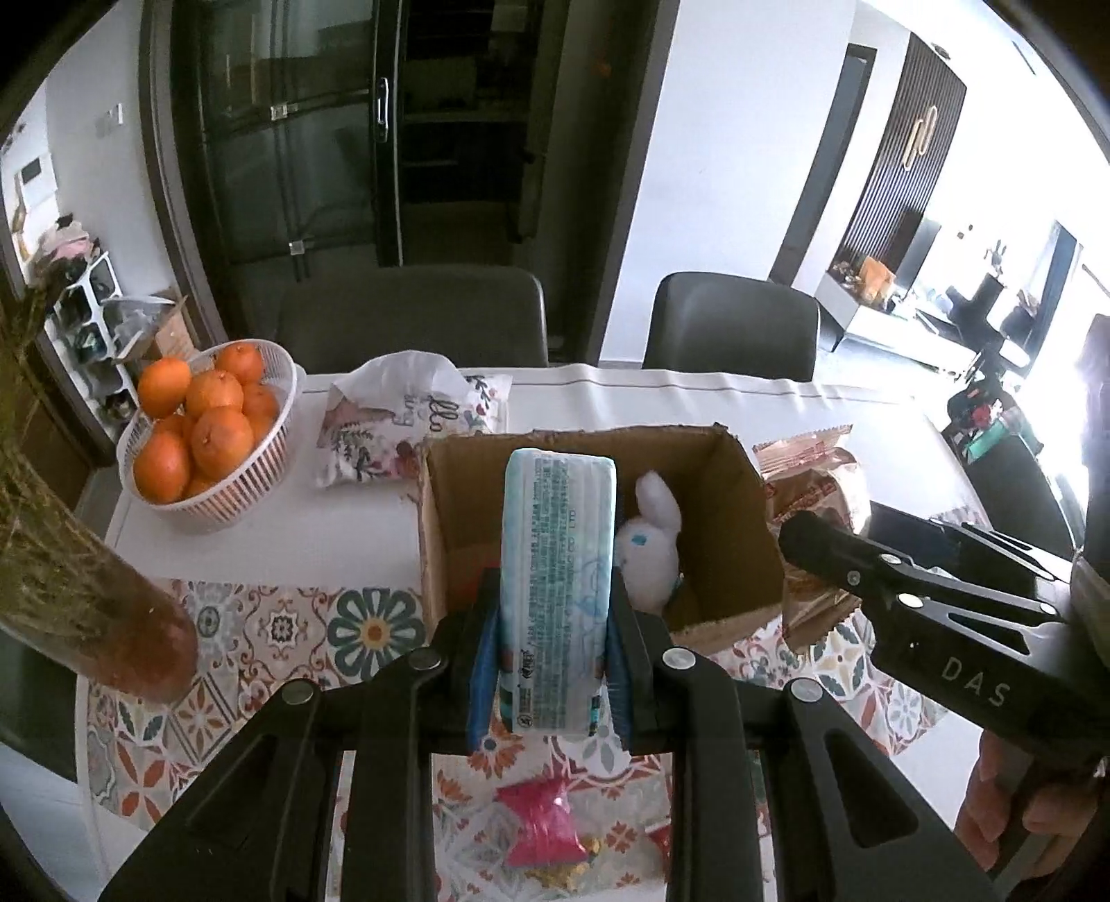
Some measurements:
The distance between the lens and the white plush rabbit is 12.6 in.
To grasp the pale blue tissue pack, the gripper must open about 1.0 in.
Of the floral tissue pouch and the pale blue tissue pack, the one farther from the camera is the floral tissue pouch.
